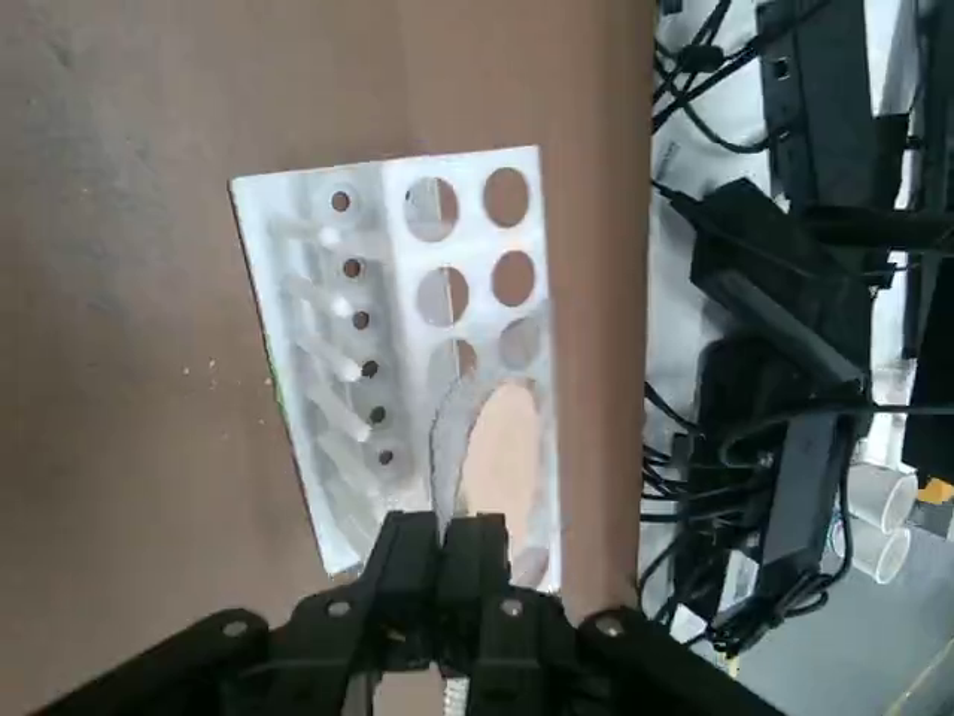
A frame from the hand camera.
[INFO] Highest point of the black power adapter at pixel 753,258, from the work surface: 7 cm
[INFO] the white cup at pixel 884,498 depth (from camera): 67 cm
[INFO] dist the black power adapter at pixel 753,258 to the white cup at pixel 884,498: 45 cm
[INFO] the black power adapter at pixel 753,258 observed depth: 40 cm
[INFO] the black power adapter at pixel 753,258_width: 8 cm
